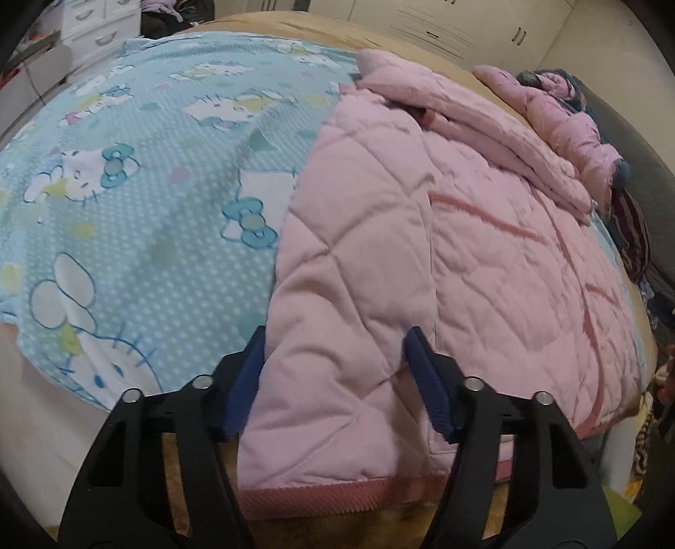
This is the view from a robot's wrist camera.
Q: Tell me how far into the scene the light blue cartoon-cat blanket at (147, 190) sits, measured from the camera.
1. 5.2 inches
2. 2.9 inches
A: 1
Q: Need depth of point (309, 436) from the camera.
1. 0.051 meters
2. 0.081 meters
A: 2
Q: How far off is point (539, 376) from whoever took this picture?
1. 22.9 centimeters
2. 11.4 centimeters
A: 2
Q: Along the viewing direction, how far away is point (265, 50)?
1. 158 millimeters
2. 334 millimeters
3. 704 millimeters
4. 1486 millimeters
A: 2
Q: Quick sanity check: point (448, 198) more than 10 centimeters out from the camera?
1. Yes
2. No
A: 1
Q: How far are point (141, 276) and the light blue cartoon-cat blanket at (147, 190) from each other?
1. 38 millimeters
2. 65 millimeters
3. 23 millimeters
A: 2
